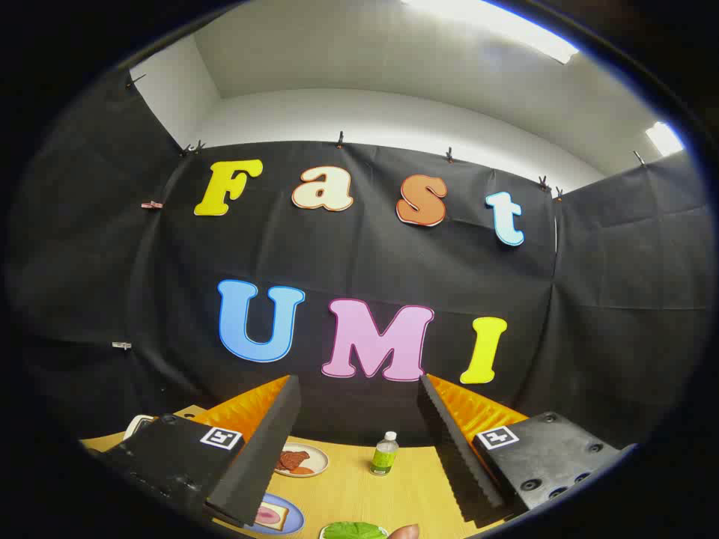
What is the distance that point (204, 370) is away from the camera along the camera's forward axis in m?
0.755

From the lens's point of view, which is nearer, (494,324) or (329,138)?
(494,324)

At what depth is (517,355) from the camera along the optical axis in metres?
0.780

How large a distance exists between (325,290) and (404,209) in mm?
471

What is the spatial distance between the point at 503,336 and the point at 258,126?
6.035 ft

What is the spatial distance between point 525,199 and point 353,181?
0.836 metres

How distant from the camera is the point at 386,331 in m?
0.786

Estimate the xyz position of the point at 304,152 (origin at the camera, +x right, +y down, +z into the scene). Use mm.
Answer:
(-260, -635, 1017)

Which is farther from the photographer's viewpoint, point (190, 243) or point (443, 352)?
point (190, 243)

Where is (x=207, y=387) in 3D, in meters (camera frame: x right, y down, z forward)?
(-0.625, 0.539, 0.744)

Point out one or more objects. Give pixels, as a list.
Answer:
- wooden worktop [404,490]

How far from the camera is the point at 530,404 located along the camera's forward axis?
0.704m

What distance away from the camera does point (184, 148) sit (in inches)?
44.31

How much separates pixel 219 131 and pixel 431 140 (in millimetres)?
1368

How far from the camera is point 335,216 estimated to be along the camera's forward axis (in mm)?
907

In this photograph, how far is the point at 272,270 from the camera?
0.837m

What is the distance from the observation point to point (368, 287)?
829 mm

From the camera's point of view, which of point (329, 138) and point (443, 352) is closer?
point (443, 352)
